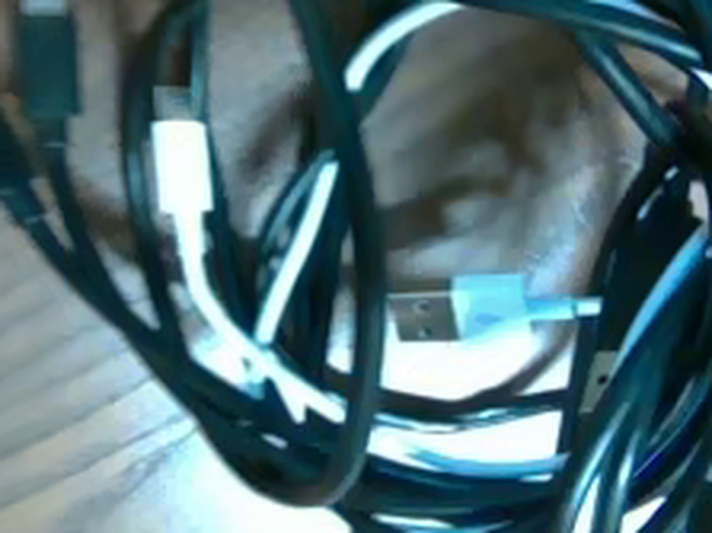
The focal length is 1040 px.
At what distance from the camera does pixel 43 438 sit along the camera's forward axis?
22.1 centimetres

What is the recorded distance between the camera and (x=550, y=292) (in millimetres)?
232

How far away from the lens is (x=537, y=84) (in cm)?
22.0

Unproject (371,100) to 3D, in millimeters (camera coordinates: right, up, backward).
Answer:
(3, 33, -201)

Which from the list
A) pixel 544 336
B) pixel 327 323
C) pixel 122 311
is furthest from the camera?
pixel 544 336

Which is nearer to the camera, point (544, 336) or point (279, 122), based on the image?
point (279, 122)

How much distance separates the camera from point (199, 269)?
19.2cm

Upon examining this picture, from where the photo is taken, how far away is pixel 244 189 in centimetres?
21.5

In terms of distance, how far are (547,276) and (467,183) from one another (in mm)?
28

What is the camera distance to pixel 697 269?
16.0 centimetres

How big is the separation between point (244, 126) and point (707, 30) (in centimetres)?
9.9

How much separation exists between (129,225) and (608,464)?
10.7 centimetres

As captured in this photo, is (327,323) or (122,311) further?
(327,323)

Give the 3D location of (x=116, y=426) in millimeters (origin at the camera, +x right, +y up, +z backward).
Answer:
(-52, -34, -223)

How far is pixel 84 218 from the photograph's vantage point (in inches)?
8.20

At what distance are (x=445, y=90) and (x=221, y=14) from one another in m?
0.049

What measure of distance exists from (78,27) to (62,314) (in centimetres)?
6.0

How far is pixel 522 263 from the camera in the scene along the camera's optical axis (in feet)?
0.751

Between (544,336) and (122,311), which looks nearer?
(122,311)

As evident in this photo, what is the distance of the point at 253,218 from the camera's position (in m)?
0.216

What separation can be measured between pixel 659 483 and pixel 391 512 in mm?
44

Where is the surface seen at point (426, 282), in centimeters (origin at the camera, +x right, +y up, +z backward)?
(1.4, -0.3, -22.6)

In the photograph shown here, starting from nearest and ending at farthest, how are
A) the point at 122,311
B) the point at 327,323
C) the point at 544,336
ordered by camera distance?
the point at 122,311
the point at 327,323
the point at 544,336
